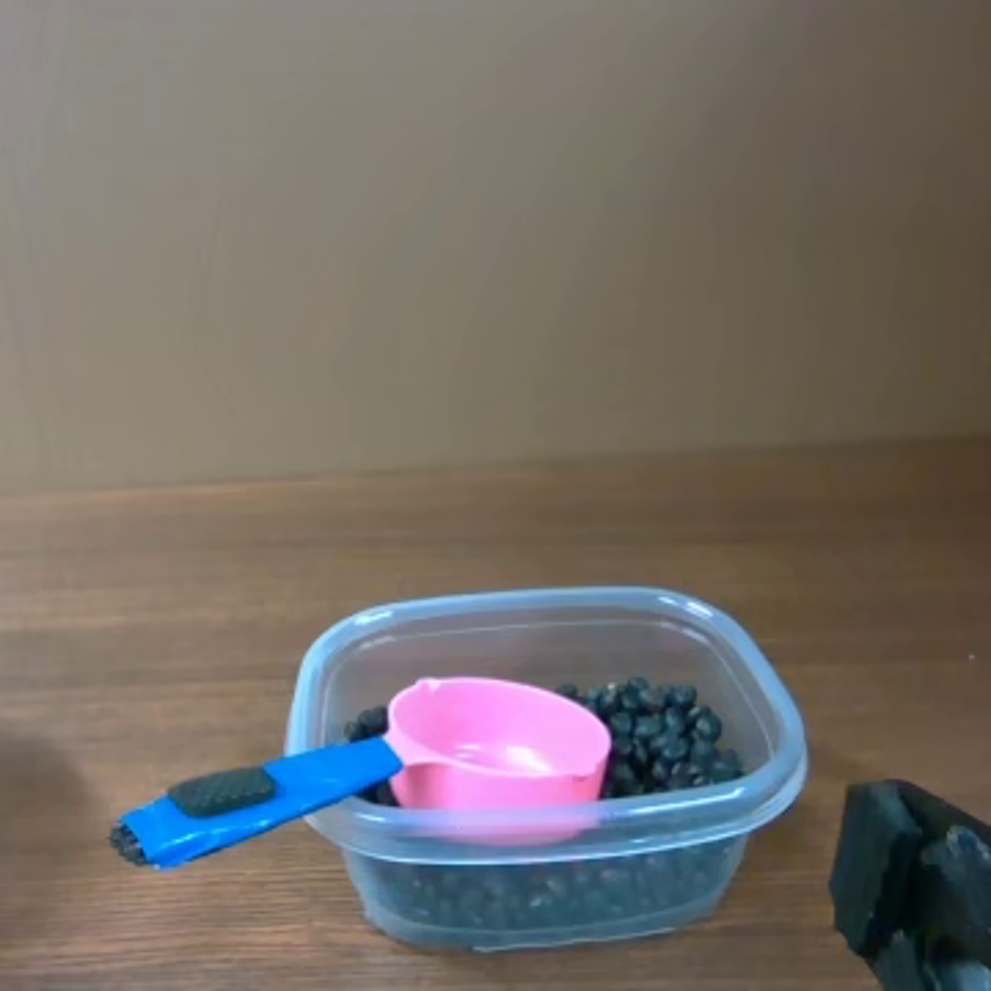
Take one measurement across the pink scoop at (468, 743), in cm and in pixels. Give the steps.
Real span: about 7.0 cm
Edge pixels: (389, 743), (609, 743)
Apparent span = 609 - 389 = 220 px
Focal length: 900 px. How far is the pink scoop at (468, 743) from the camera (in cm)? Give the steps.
Depth = focal length * real span / apparent span = 900 * 7.0 / 220 = 28.6 cm
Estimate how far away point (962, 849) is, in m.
0.078
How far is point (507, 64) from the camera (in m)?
0.529
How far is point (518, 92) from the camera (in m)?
0.535
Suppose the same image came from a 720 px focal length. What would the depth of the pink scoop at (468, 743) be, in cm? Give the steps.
Depth = focal length * real span / apparent span = 720 * 7.0 / 220 = 22.9 cm
